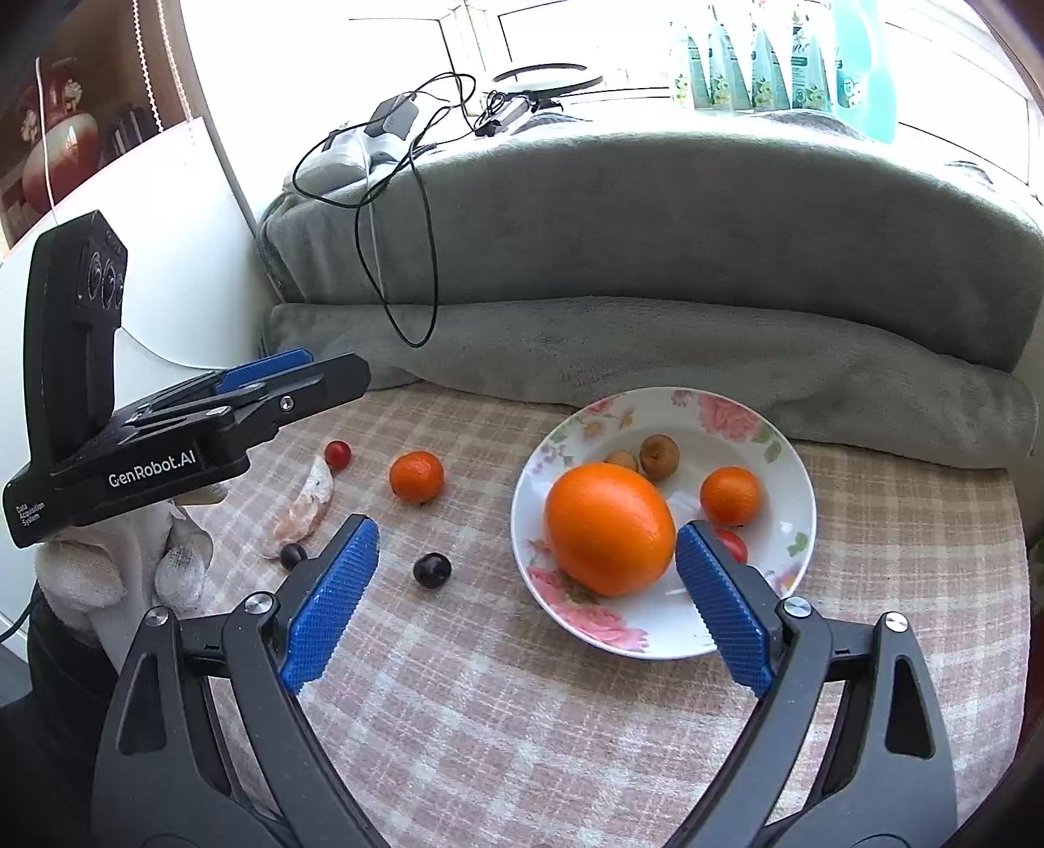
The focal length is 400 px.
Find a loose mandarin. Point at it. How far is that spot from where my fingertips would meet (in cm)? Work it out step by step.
Where the fingertips would meet: pixel (527, 522), depth ≈ 12.9 cm
Loose mandarin: pixel (416, 477), depth ≈ 27.5 cm
Forward = object depth - fingertip depth = 27.5 - 12.9 = 14.6 cm
Right of the fingertips ≈ -7.7 cm
Down from the fingertips ≈ 0.9 cm
Total distance = √(forward² + right² + down²) = √(14.6² + (-7.7)² + 0.9²) = 16.5 cm
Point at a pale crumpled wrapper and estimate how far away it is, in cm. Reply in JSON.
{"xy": [304, 506], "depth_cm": 29.1}
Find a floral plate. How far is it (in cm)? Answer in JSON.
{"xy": [800, 542], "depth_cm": 17.1}
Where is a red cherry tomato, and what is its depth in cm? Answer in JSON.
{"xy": [338, 453], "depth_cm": 33.3}
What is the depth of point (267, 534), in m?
0.297
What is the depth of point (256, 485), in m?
0.349
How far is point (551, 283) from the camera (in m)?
0.311
